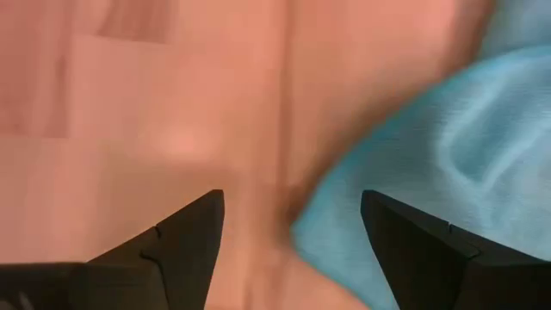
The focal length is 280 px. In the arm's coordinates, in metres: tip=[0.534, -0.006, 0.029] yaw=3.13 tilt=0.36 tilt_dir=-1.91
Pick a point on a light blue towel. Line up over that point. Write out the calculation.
Light blue towel: at (456, 156)
Where the gripper would land: (287, 190)
Gap right in the picture: about 0.089 m
Gap up in the picture: about 0.017 m
Picture right, in the arm's axes = (cos(yaw), sin(yaw)) = (cos(3.13), sin(3.13)) = (-1.000, 0.012)
Picture up, in the arm's axes = (-sin(yaw), cos(yaw)) = (-0.012, -1.000)
Move = gap right * picture right + gap up * picture up = 0.089 * (-1.000, 0.012) + 0.017 * (-0.012, -1.000) = (-0.089, -0.016) m
Goal = tip + move = (0.534, -0.006) + (-0.089, -0.016) = (0.445, -0.022) m
Length of the move = sqrt((-0.089)^2 + (-0.016)^2) = 0.090 m
Lined up before the move (within 0.02 m)? 0.090 >= 0.02, so no
